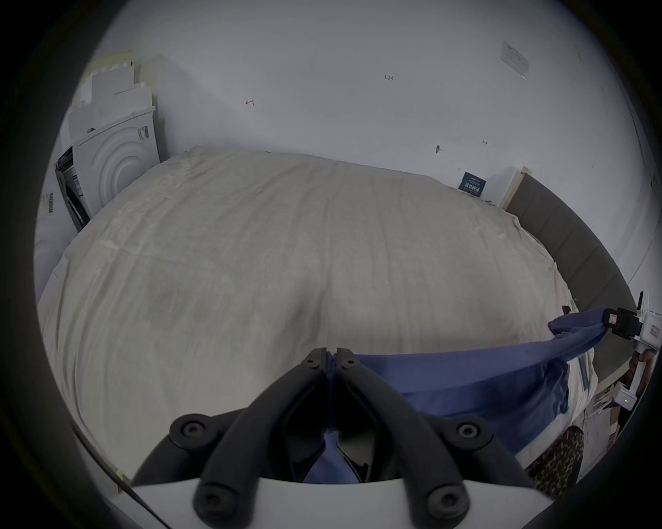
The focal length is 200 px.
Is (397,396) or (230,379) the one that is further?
(230,379)

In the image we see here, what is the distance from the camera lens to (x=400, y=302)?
1.035ft

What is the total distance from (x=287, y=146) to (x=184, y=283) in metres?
0.87

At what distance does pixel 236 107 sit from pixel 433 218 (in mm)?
1049

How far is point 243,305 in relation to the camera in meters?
0.27

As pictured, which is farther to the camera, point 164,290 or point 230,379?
point 164,290

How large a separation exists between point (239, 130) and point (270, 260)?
3.012 ft

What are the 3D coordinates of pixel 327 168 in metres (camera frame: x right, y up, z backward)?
(-0.015, 0.378, -0.708)

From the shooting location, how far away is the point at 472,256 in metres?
0.45

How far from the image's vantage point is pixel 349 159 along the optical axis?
0.90 meters

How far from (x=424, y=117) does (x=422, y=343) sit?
3.243 feet

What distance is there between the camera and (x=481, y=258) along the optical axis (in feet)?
1.48

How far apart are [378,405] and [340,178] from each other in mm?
689

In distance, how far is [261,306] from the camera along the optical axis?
0.27 m

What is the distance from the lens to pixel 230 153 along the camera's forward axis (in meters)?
0.75

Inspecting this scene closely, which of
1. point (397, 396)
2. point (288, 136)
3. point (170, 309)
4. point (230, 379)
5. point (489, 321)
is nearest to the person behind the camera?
point (397, 396)

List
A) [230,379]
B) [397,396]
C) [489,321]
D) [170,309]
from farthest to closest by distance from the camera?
1. [489,321]
2. [170,309]
3. [230,379]
4. [397,396]

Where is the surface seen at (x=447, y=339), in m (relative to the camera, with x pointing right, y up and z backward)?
(0.195, -0.125, -0.278)

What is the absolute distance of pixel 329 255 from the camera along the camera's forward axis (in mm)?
364

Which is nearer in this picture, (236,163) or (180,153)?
(236,163)

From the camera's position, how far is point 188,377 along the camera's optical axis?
18.0cm

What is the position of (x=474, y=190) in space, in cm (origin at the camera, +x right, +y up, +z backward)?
(86.3, 45.2, -91.7)

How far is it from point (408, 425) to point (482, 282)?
486 millimetres
